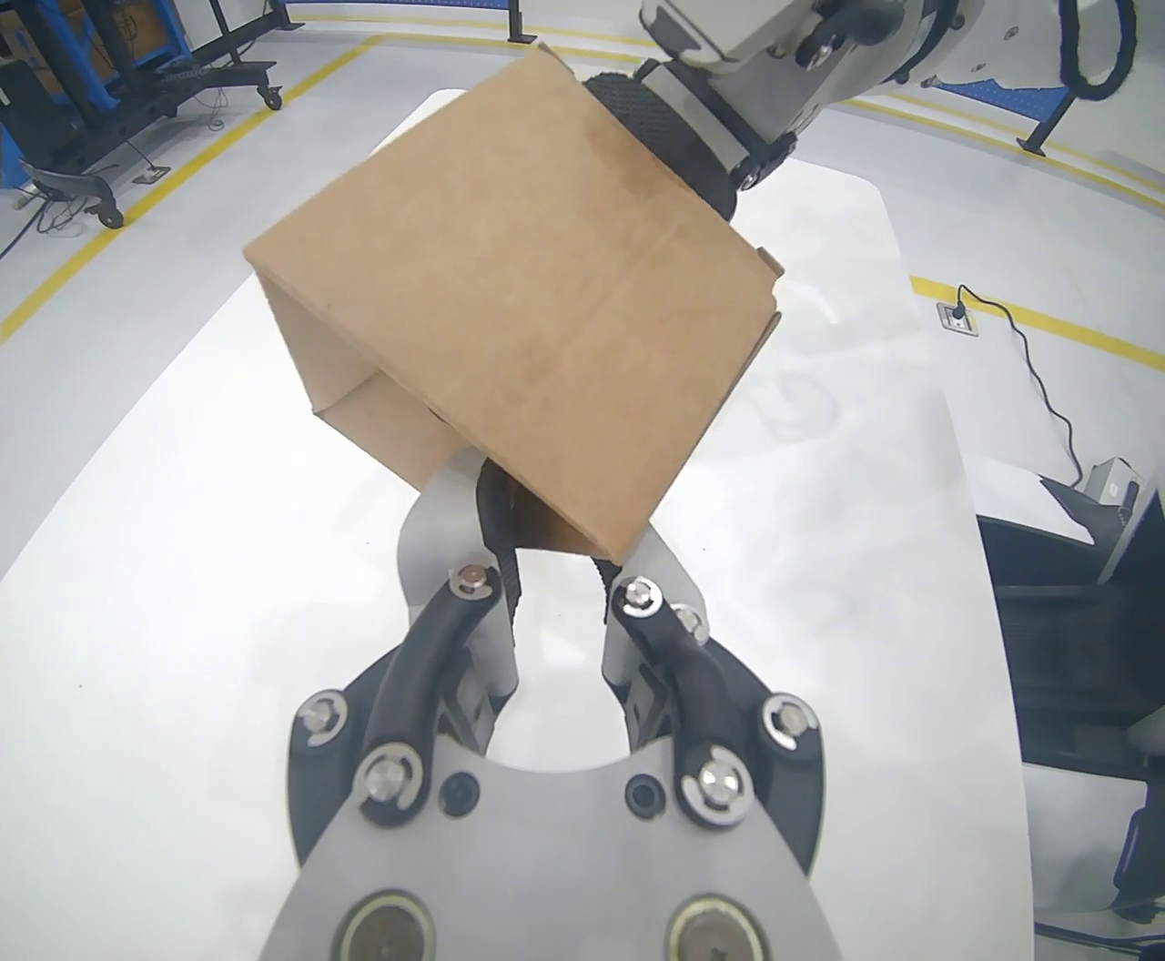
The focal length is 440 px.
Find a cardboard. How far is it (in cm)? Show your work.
Position in the image: (580, 308)
Edges: (360, 164), (682, 464)
Span in the image = √((682 − 360)² + (464 − 164)²) = 440 px
True span ≈ 9.5 cm
Depth = focal length × true span ÷ span in the image = 440 × 9.5 ÷ 440 = 9.5 cm
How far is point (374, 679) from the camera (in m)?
0.078
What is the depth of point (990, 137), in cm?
208.7
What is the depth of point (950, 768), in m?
0.214
